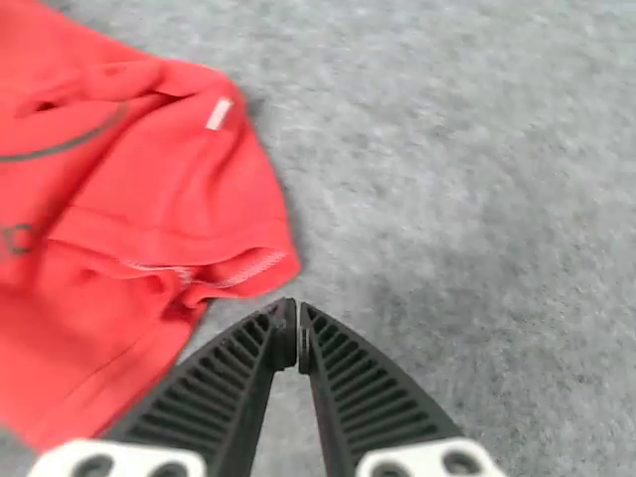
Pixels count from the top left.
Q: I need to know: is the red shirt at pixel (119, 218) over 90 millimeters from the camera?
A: Yes
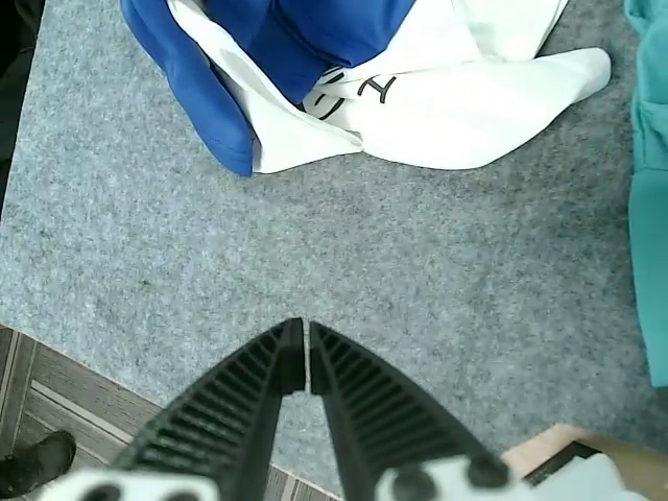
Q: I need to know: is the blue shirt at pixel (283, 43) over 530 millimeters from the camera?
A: No
